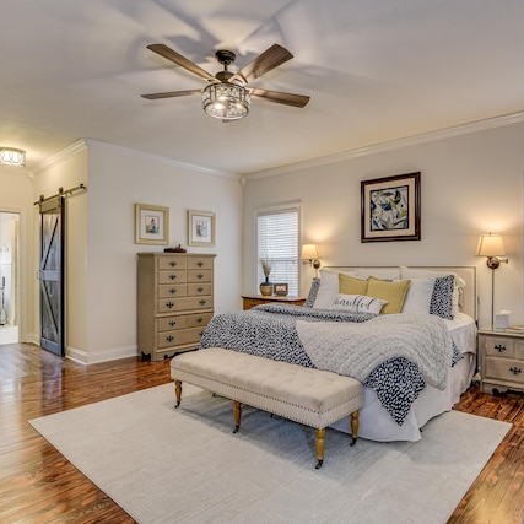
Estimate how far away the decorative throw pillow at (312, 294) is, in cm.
481.6
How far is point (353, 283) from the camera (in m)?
4.465
